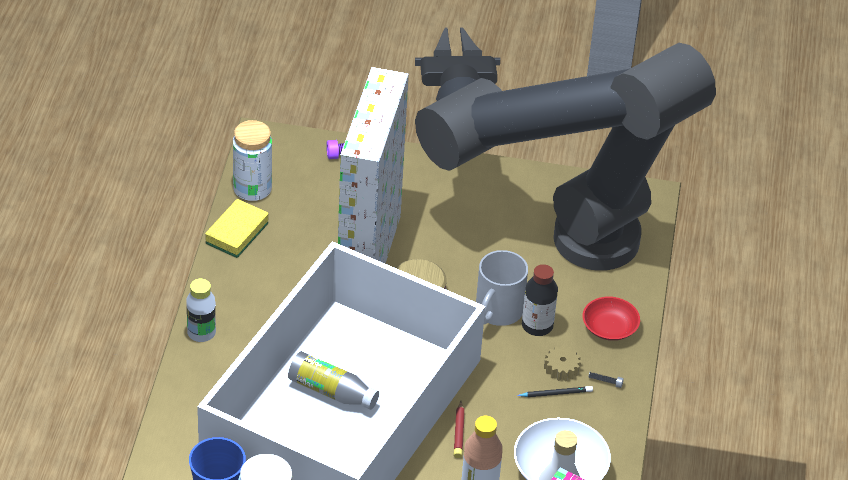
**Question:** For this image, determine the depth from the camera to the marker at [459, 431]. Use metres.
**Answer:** About 3.57 m from the camera.

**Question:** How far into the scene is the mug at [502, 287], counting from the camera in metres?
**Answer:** Estimated at 3.68 m.

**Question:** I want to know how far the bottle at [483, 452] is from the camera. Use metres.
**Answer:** I'd estimate 3.39 m.

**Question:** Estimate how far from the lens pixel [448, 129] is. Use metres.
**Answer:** Its depth is about 3.66 m.

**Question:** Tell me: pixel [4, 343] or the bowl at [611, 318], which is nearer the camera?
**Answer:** The bowl at [611, 318] is closer.

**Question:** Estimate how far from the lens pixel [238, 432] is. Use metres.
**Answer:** 3.43 m or so.

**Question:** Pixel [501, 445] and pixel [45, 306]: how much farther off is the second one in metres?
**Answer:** That's about 1.59 m.

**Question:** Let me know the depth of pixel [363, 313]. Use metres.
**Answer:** 3.73 m from the camera.

